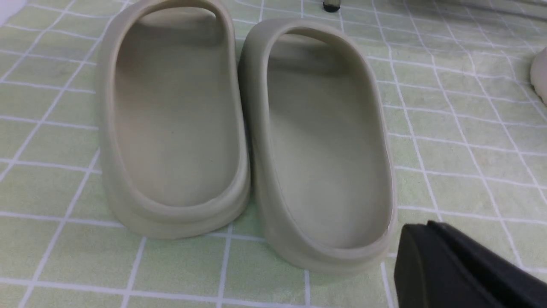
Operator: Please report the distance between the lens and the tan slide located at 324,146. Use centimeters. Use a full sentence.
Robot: The z-distance from the camera to the tan slide located at 324,146 is 27.9 cm.
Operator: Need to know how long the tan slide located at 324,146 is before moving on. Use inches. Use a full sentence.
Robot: The physical length of the tan slide located at 324,146 comes to roughly 6.5 in.
